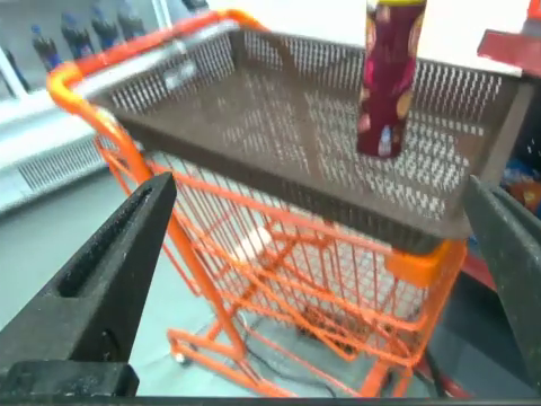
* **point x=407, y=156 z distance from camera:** 20.0 inches
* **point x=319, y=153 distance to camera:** 21.2 inches
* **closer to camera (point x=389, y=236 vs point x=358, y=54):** Point x=389, y=236
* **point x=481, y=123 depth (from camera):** 21.0 inches
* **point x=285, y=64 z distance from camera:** 27.6 inches
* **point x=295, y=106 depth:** 24.9 inches
